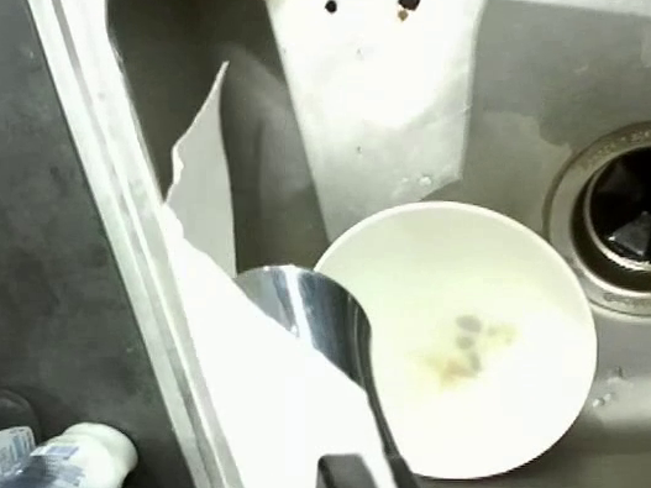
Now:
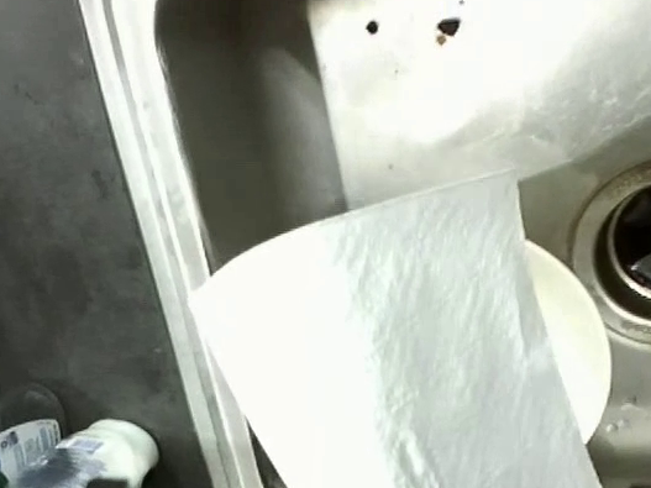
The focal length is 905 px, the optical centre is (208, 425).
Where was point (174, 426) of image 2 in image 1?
[152, 427]
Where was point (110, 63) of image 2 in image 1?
[62, 56]
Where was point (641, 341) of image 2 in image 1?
[624, 313]
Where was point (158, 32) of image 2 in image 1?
[110, 21]
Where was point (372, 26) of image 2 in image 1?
[331, 5]
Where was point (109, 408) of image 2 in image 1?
[84, 411]
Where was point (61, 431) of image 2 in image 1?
[35, 438]
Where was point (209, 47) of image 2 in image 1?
[164, 33]
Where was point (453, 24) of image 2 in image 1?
out of view
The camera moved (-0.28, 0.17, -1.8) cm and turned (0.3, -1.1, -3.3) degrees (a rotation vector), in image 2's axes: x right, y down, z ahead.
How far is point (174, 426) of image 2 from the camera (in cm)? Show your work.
Same point in image 1: (152, 427)
Lens distortion: small
Corrected for the turn = (152, 427) rotated by (-0.3, 1.1, 3.3) degrees = (169, 429)
Parallax in x = 169 - 174 = -5 px, too small to triangulate
Depth by eye ≈ 61.9 cm
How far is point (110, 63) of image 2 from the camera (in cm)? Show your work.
Same point in image 1: (62, 56)
Lens distortion: small
Corrected for the turn = (62, 56) rotated by (-0.3, 1.1, 3.3) degrees = (101, 55)
Parallax in x = 101 - 110 = -9 px, too small to triangulate
Depth by eye ≈ 52.1 cm
